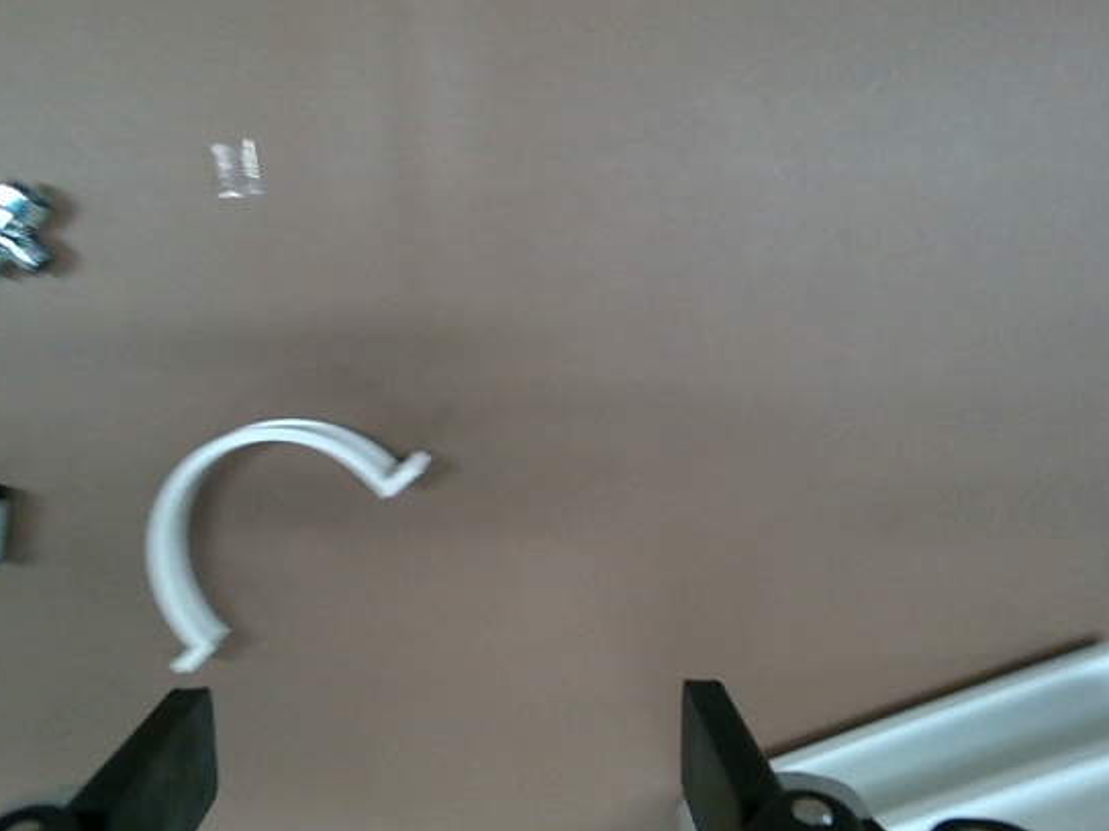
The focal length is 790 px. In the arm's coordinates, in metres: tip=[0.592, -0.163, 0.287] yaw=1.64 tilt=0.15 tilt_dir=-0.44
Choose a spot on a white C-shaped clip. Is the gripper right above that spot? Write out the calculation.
White C-shaped clip: at (384, 474)
Where the gripper would land: (521, 399)
Error right in the image ~ -0.077 m
Error up in the image ~ -0.038 m
Image right, in the arm's axes = (cos(yaw), sin(yaw)) = (cos(1.64), sin(1.64)) = (-0.069, 0.998)
Image up, in the arm's axes = (-sin(yaw), cos(yaw)) = (-0.998, -0.069)
Move = error right * image right + error up * image up = -0.077 * (-0.069, 0.998) + (-0.038) * (-0.998, -0.069) = (0.043, -0.074) m
Goal = tip + move = (0.592, -0.163) + (0.043, -0.074) = (0.635, -0.237) m
Distance to move = sqrt(0.043**2 + (-0.074)**2) = 0.086 m
Lined up (within 0.02 m)? 0.086 >= 0.02, so no
